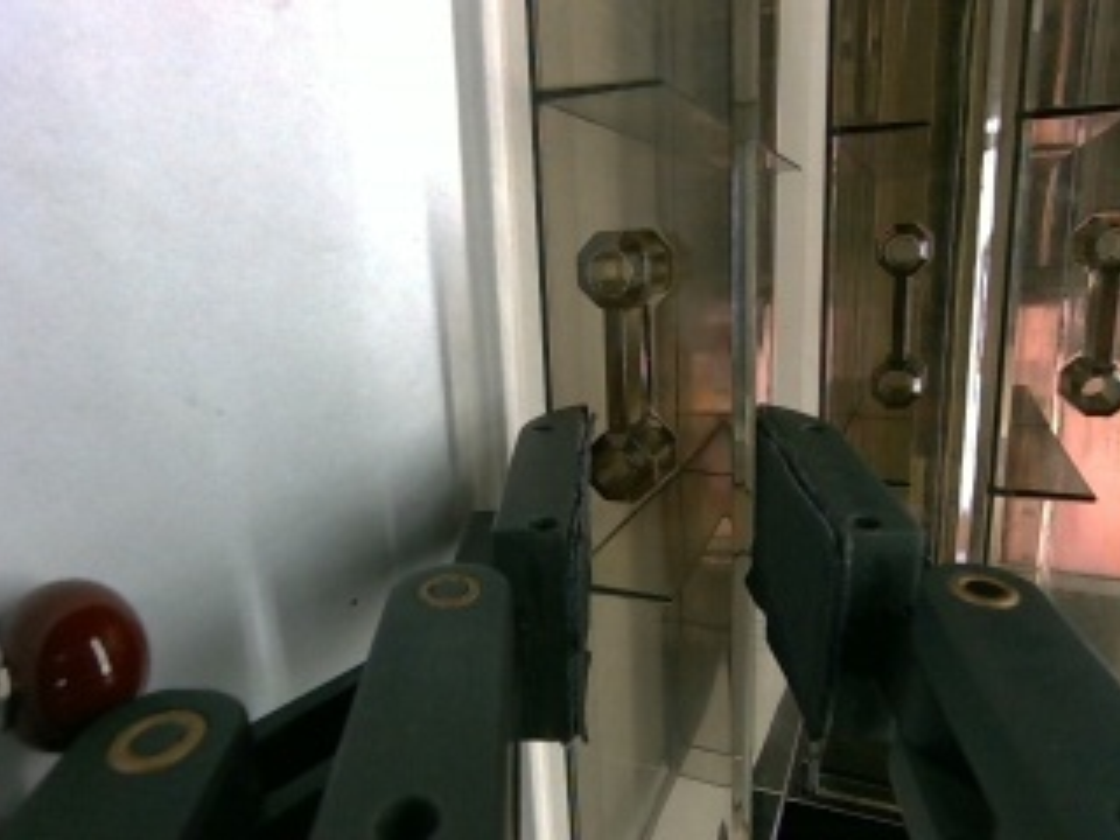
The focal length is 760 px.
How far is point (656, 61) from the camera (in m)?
0.090
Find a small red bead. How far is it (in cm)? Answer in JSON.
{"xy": [71, 635], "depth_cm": 4.9}
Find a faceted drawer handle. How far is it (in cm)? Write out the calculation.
Location: (628, 253)
Edges: (624, 232), (629, 498)
Span in the image = √((629 − 624)² + (498 − 232)²) = 266 px
True span ≈ 3.3 cm
Depth = focal length × true span ÷ span in the image = 760 × 3.3 ÷ 266 = 9.4 cm
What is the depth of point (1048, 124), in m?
0.133
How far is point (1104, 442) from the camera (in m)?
0.140
